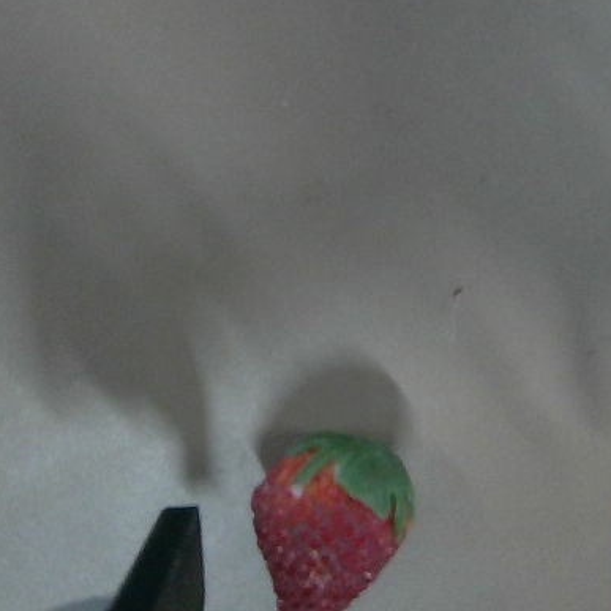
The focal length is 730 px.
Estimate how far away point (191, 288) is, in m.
0.149
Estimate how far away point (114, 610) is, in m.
0.111
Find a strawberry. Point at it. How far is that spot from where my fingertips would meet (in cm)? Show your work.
Where the fingertips would meet: pixel (405, 524), depth ≈ 16.0 cm
Strawberry: pixel (335, 506), depth ≈ 14.2 cm
Ahead = object depth − fingertip depth = 14.2 − 16.0 = -1.8 cm
Right of the fingertips ≈ -1.5 cm
Down from the fingertips ≈ -1.0 cm
Distance = √(ahead² + right² + down²) = √((-1.8)² + (-1.5)² + (-1.0)²) = 2.5 cm
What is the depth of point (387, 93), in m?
0.148
